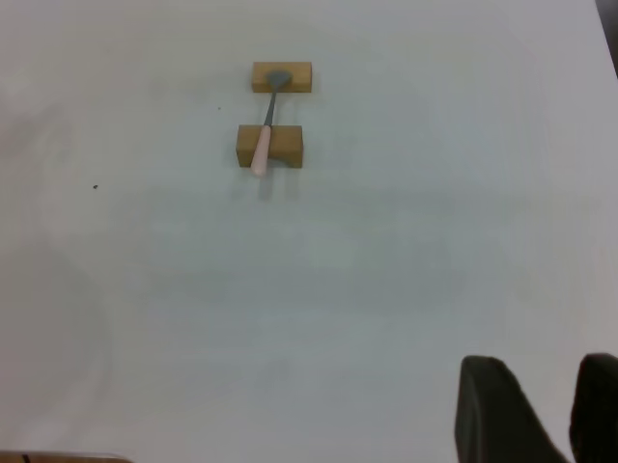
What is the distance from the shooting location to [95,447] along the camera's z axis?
1.491ft

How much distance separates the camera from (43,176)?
1.896 ft

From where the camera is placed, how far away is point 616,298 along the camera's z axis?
1.652ft

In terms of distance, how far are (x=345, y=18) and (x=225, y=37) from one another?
13.8cm

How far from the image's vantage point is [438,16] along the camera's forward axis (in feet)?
2.20

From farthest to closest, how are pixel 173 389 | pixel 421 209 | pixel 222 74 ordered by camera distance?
pixel 222 74, pixel 421 209, pixel 173 389

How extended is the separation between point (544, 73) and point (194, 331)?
44.8 cm

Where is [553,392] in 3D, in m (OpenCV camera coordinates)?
(0.197, 0.123, 0.467)

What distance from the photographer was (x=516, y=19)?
667mm

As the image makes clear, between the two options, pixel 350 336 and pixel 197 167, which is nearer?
pixel 350 336

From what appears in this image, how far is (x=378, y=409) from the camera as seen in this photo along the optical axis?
1.520ft

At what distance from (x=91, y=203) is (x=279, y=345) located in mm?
231

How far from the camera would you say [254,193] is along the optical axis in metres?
0.56

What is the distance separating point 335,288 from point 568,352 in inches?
7.71

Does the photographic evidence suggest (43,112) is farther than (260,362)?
Yes

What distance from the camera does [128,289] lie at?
0.52 meters

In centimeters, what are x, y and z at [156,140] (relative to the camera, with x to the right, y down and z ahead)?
(-14.8, -9.7, 59.6)

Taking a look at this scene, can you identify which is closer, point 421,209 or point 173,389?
point 173,389

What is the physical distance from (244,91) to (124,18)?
182 mm

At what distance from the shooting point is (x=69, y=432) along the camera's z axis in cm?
46.0

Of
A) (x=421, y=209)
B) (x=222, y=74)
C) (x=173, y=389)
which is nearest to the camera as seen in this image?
(x=173, y=389)

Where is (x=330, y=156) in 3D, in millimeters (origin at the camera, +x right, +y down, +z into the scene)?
(27, -79, 582)

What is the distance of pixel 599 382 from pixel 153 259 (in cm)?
45.6
